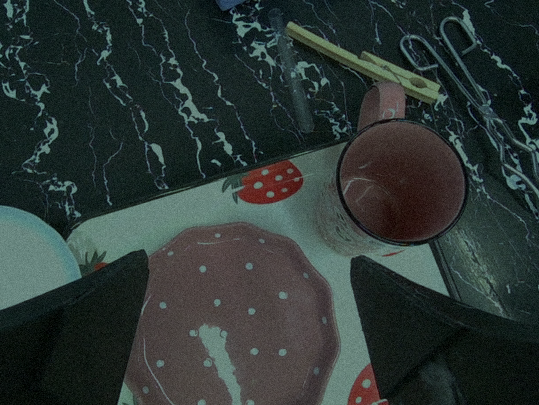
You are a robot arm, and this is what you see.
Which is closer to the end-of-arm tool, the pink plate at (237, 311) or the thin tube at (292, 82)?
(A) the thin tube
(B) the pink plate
(B)
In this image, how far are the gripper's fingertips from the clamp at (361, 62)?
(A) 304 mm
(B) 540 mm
(A)
